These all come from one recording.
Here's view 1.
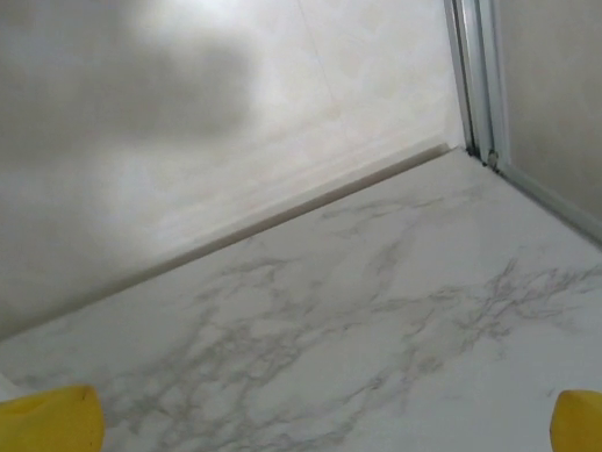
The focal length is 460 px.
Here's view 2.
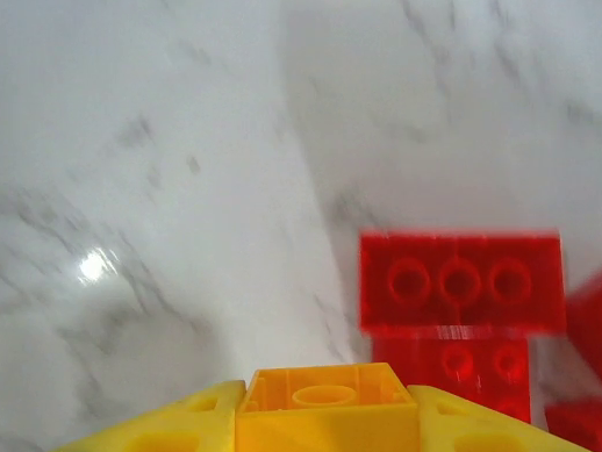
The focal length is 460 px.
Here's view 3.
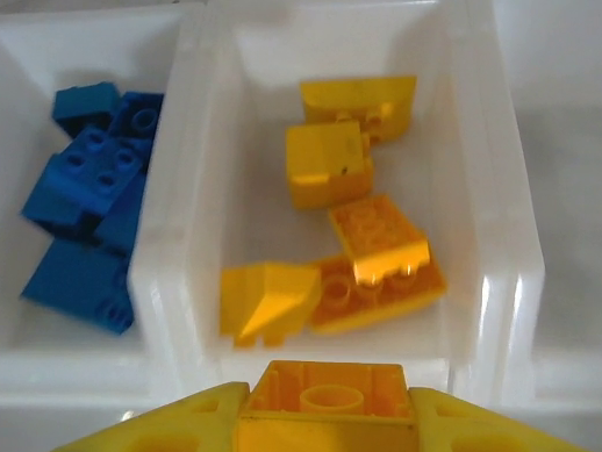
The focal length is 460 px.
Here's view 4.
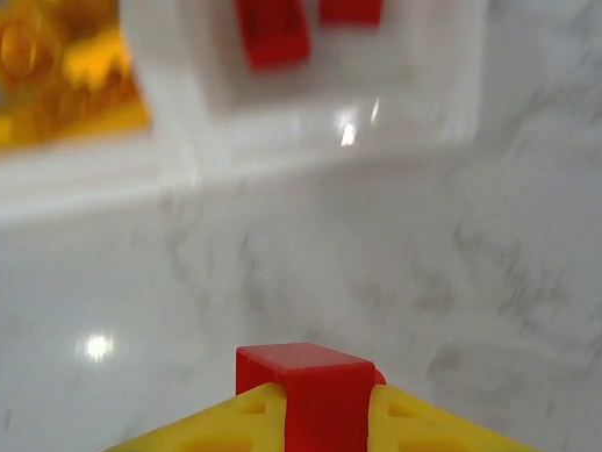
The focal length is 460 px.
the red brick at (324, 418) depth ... 8 centimeters
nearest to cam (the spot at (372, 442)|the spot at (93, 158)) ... The spot at (372, 442)
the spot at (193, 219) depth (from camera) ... 23 centimeters
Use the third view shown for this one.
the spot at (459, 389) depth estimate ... 17 centimeters
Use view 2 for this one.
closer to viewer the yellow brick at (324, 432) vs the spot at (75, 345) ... The yellow brick at (324, 432)
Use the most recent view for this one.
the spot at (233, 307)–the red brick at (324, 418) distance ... 14 centimeters
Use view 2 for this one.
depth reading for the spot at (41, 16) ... 19 centimeters
